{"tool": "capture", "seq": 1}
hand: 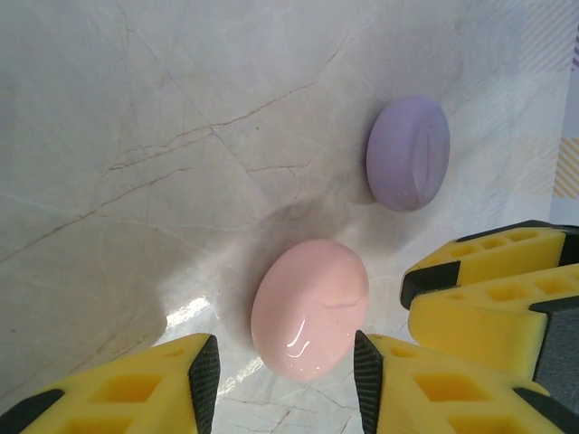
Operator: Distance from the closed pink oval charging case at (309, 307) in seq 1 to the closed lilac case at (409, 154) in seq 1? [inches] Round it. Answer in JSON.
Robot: {"answer_in": 3}
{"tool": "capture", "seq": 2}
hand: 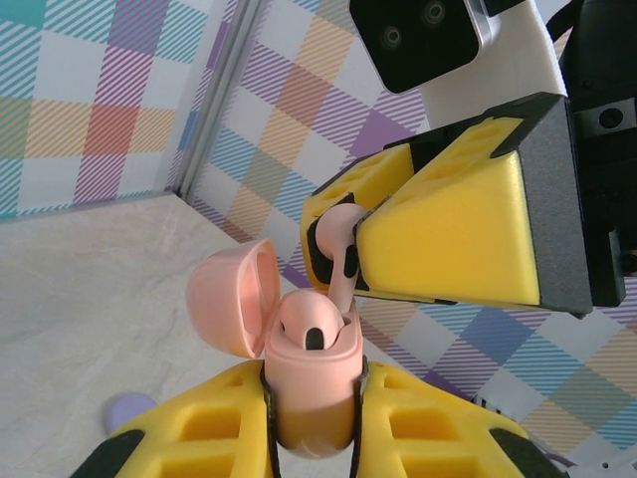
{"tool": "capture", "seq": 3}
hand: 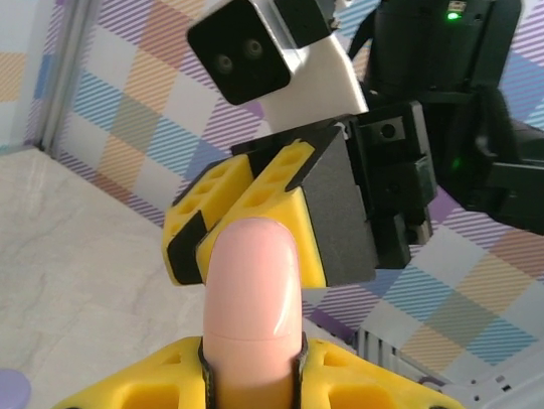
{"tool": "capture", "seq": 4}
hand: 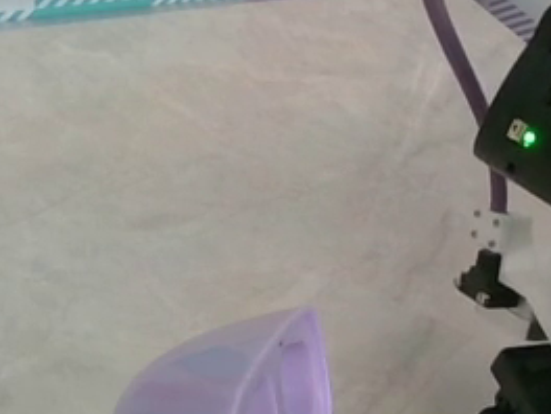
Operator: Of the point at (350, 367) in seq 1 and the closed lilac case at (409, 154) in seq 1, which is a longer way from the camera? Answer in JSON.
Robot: {"answer": "point at (350, 367) in seq 1"}
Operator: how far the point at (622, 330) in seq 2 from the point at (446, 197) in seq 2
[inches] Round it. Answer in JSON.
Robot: {"answer_in": 28}
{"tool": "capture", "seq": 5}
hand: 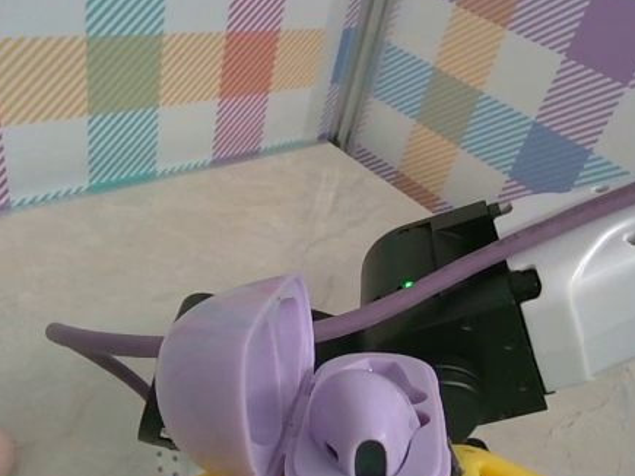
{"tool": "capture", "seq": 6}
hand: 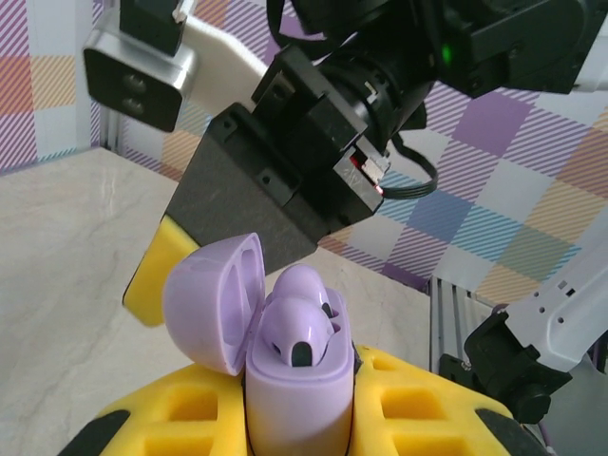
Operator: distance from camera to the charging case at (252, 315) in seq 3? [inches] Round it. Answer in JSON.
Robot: {"answer_in": 3}
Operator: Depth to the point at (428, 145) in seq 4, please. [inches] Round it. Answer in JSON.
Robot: {"answer_in": 22}
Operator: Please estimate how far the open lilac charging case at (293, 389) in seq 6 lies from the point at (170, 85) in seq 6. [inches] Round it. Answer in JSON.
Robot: {"answer_in": 5}
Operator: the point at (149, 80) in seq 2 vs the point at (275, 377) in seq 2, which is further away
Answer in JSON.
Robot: {"answer": "point at (149, 80) in seq 2"}
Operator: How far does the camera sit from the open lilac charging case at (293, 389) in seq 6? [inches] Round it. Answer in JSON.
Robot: {"answer_in": 2}
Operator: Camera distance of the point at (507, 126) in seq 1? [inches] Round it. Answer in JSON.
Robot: {"answer_in": 11}
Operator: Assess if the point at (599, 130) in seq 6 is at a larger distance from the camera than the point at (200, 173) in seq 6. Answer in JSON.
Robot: {"answer": true}
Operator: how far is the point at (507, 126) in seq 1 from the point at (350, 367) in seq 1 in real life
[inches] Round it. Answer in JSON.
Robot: {"answer_in": 9}
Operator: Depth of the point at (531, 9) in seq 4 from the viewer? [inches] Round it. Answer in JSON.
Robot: {"answer_in": 31}
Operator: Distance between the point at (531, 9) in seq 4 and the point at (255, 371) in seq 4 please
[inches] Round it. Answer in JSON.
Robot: {"answer_in": 31}
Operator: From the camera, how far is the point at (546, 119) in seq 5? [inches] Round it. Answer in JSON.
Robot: {"answer_in": 29}
